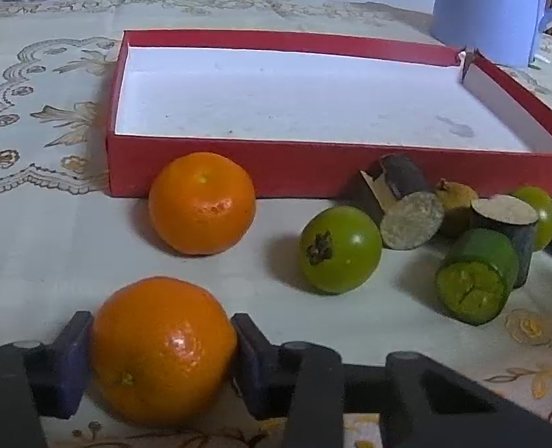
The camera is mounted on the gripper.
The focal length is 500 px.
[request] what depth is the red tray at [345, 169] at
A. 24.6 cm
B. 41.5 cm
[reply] A
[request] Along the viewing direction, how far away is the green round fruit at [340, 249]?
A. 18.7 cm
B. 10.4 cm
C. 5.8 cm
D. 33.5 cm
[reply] A
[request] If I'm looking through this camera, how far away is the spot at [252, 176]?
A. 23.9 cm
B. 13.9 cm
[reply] A
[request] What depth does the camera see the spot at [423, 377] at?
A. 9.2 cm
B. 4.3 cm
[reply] A
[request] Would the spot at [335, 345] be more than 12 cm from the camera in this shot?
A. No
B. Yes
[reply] B
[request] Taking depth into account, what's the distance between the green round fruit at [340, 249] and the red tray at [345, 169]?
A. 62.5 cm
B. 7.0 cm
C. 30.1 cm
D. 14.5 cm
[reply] B
